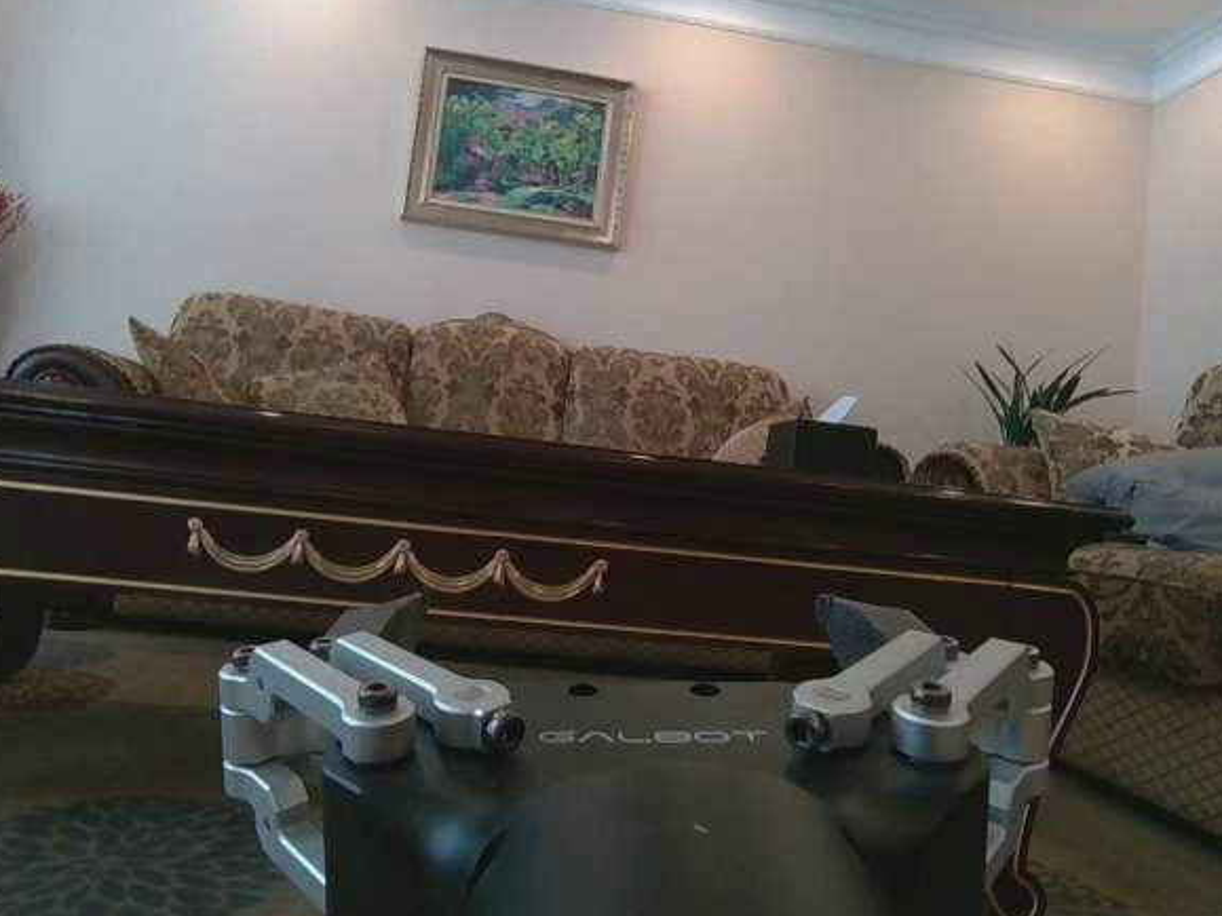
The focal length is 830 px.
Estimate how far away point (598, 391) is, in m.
2.720
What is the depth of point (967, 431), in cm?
310.0
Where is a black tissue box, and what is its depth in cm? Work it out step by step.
Position in the image: (807, 446)
Edge pixels: (768, 441), (875, 453)
Apparent size = √((875 − 768)² + (453 − 441)²) = 108 px
Actual size ≈ 15.6 cm
Distance = focal length × actual size / apparent size = 830 × 15.6 / 108 = 119.9 cm
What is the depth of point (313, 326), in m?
2.645
